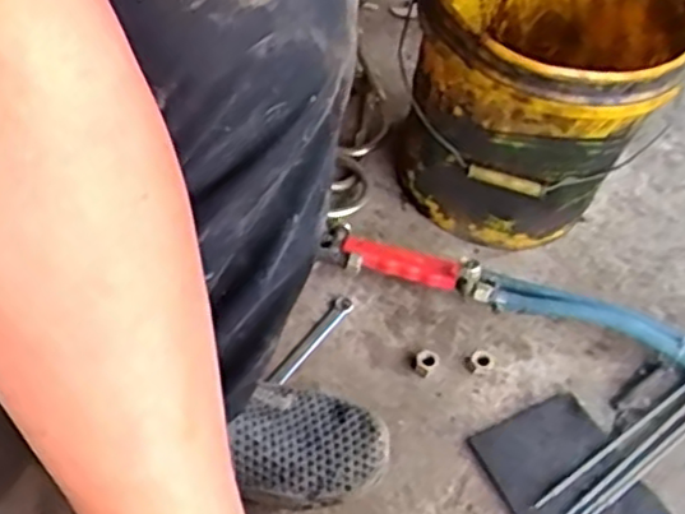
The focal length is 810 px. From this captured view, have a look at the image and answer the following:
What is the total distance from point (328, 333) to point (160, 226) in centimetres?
54.4

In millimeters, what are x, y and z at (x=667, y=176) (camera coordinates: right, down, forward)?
(379, -94, 965)

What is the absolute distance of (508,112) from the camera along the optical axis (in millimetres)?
732

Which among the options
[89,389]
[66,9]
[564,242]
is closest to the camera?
[66,9]

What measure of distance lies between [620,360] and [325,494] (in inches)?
13.26

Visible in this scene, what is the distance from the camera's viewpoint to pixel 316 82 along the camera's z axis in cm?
33.0

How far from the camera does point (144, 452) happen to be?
0.943 feet

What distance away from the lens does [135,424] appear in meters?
0.28

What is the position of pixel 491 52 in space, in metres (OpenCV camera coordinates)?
(0.128, -0.176, 0.699)

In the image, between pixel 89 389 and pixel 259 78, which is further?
pixel 259 78

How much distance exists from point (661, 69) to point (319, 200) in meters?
0.39

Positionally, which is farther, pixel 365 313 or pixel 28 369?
pixel 365 313

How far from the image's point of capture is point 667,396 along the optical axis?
2.583 ft

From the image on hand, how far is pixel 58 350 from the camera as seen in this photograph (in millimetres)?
268

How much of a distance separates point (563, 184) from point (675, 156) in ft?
0.94

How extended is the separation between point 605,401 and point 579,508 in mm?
120

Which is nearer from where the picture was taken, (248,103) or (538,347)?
(248,103)

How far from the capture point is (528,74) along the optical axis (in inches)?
27.02

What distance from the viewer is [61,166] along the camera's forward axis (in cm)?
24.2

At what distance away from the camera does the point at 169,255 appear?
0.893 feet

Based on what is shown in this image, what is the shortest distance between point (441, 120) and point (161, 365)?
55.9 centimetres

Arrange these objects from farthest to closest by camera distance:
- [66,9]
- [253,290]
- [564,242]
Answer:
1. [564,242]
2. [253,290]
3. [66,9]

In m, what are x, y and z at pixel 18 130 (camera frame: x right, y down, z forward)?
(-0.098, -0.038, 0.238)
